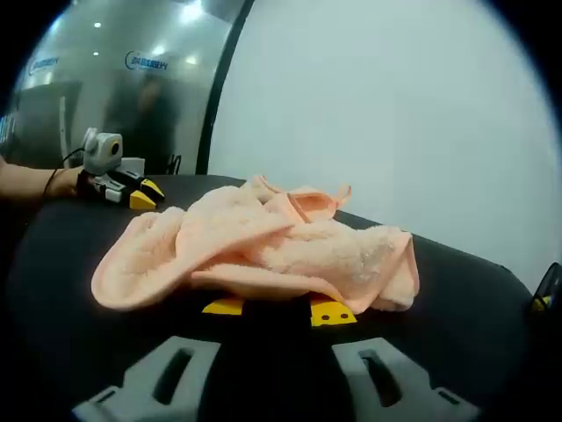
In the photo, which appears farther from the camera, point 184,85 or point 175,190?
point 184,85

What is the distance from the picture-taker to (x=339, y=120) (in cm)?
49.0

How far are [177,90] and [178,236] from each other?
947mm

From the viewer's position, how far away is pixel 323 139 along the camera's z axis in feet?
1.740

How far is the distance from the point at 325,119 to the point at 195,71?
0.748 metres

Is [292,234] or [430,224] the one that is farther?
[430,224]

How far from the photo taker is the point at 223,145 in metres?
0.816

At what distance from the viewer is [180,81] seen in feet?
2.154

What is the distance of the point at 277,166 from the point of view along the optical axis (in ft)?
2.118

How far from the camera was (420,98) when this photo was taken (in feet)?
1.055

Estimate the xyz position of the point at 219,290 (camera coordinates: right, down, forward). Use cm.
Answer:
(-3.3, 4.4, 9.2)

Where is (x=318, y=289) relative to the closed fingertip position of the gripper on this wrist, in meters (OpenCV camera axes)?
(0.009, -0.014, -0.038)

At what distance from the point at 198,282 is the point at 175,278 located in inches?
0.53

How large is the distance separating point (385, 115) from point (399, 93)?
3.48 inches

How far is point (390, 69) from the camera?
0.352 m

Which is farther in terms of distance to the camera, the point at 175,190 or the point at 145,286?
the point at 175,190

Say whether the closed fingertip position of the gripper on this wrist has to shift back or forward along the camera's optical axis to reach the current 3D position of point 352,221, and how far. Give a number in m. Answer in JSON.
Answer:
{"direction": "forward", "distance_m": 0.273}

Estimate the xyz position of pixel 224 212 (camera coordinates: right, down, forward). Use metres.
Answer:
(-0.036, 0.001, 0.115)

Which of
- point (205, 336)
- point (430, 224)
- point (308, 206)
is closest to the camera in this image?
point (205, 336)

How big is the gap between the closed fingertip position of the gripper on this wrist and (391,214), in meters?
0.418

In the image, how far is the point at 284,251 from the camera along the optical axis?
96 mm

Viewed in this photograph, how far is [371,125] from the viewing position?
433 mm

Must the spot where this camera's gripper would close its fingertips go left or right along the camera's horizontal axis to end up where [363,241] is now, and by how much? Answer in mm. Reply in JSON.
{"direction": "right", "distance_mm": 39}

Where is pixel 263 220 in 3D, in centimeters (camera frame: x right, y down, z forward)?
(-0.9, 0.5, 10.7)

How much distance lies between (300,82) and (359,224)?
52.7 centimetres

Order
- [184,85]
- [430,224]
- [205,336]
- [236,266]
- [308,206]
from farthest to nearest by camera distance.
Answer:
[184,85]
[430,224]
[308,206]
[236,266]
[205,336]

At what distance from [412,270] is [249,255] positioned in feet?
0.386
